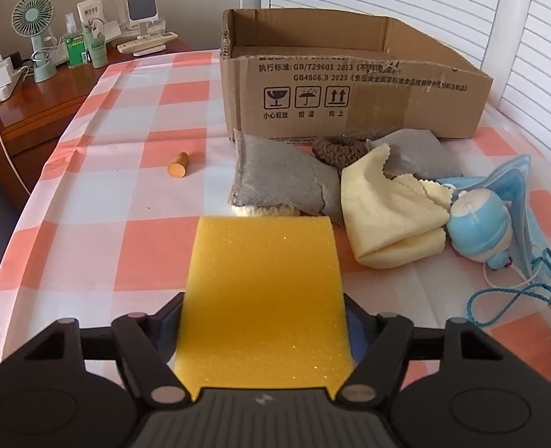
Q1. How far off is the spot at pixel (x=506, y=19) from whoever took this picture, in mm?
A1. Roughly 312mm.

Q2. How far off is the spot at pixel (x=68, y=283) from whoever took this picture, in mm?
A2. Roughly 168mm.

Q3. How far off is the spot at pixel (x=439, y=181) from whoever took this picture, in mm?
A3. Roughly 227mm.

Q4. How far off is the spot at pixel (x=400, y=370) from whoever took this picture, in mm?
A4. Roughly 67mm.

